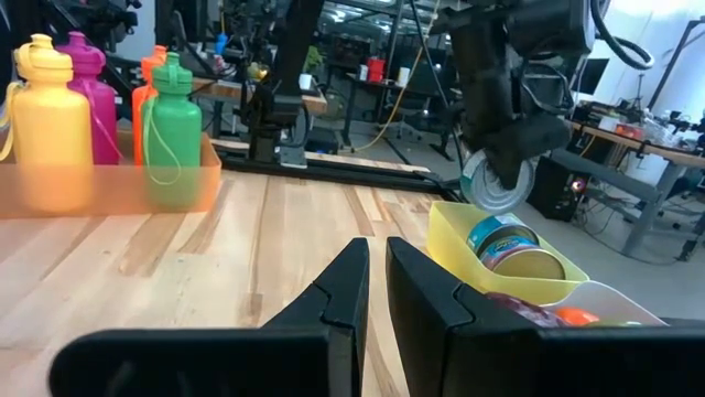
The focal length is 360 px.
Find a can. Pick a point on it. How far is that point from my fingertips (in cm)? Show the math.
Where the fingertips would meet: pixel (385, 257), depth ≈ 10.9 cm
Can: pixel (514, 258), depth ≈ 38.0 cm
Forward = object depth - fingertip depth = 38.0 - 10.9 = 27.1 cm
Right of the fingertips ≈ 16.5 cm
Down from the fingertips ≈ 4.8 cm
Distance = √(forward² + right² + down²) = √(27.1² + 16.5² + 4.8²) = 32.1 cm
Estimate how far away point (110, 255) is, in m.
0.378
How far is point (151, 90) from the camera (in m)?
0.477
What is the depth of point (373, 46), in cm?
417.7
